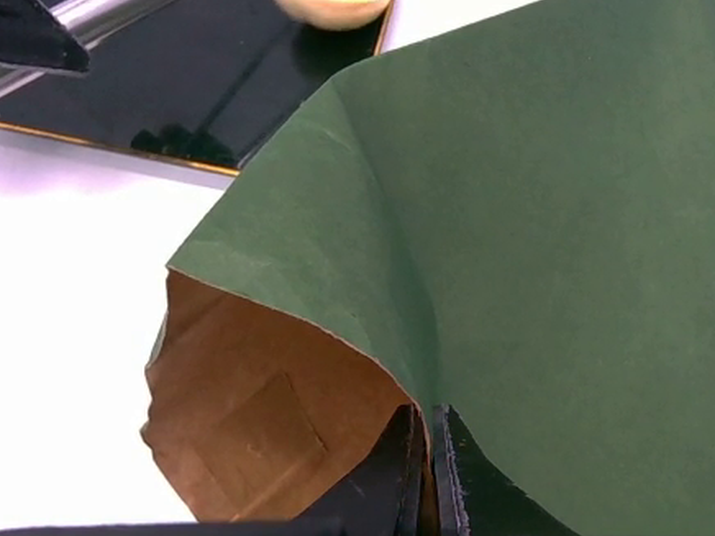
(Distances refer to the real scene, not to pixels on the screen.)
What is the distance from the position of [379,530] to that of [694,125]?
141 mm

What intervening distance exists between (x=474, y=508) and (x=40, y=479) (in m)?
0.350

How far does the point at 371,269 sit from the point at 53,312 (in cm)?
32.9

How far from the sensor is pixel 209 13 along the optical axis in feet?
1.454

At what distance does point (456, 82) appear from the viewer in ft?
0.485

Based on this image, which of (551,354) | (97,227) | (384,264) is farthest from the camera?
(97,227)

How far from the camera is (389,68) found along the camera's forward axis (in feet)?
0.465

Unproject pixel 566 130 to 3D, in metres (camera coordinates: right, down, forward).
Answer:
(0.051, -0.034, 0.155)

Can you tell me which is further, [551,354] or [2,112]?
[2,112]

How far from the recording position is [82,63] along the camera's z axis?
0.327 metres

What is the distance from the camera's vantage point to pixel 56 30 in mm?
317

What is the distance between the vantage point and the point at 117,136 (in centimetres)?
42.2

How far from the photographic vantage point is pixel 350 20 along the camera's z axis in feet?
1.309

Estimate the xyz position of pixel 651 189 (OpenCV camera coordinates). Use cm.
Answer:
(7.5, -2.0, 15.9)

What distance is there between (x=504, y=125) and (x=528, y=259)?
0.032 meters

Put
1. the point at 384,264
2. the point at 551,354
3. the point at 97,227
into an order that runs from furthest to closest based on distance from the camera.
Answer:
the point at 97,227
the point at 551,354
the point at 384,264

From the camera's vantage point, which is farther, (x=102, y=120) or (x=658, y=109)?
(x=102, y=120)

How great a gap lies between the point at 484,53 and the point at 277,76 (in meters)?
0.292

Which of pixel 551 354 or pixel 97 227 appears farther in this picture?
pixel 97 227

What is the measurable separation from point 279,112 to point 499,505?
36.0 centimetres

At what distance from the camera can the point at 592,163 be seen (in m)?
0.156

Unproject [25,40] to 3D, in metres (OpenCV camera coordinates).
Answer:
(-0.146, -0.100, 0.310)

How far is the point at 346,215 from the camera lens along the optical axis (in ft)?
0.404
